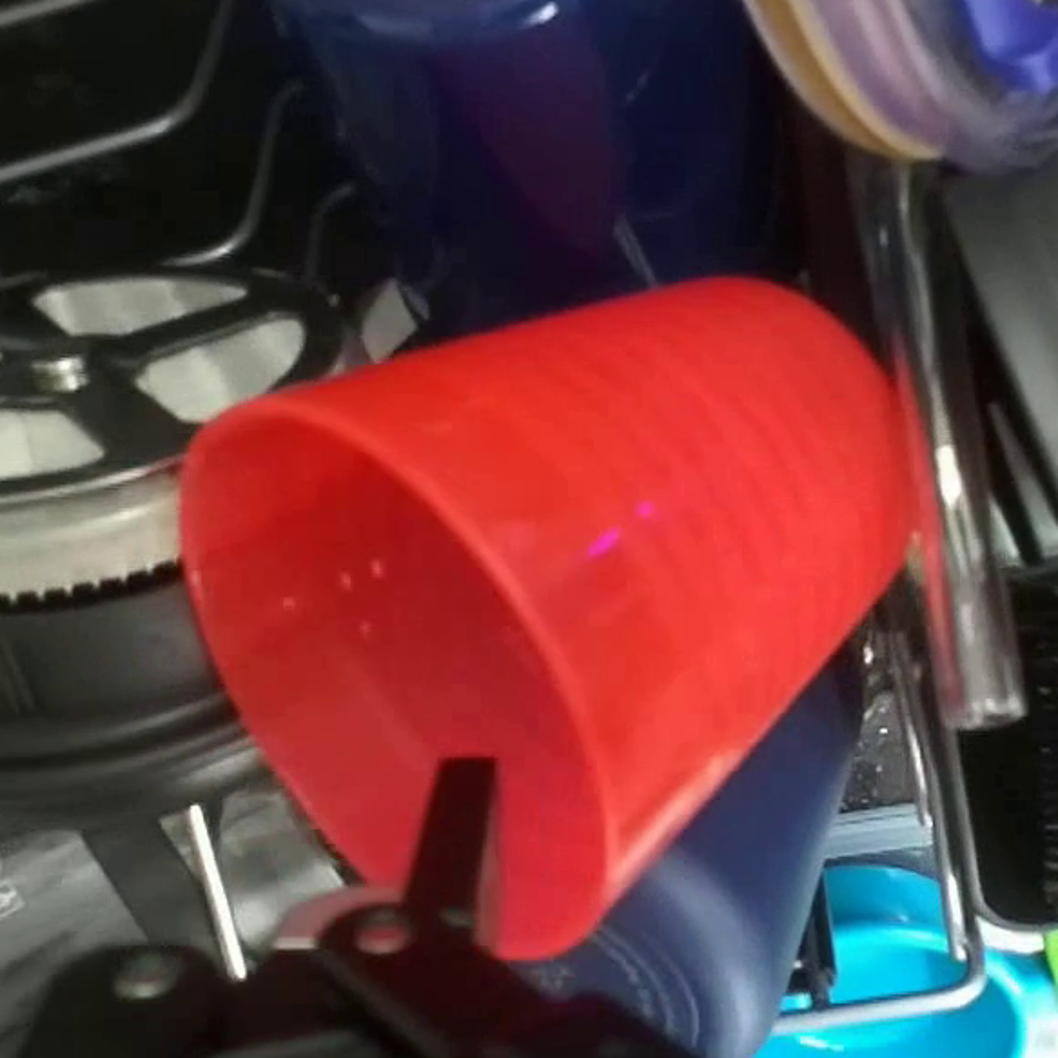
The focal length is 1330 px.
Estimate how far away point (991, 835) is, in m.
0.290
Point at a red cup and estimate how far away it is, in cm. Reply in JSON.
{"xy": [548, 534], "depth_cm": 14.3}
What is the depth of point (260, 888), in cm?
29.0
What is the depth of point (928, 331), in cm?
18.5
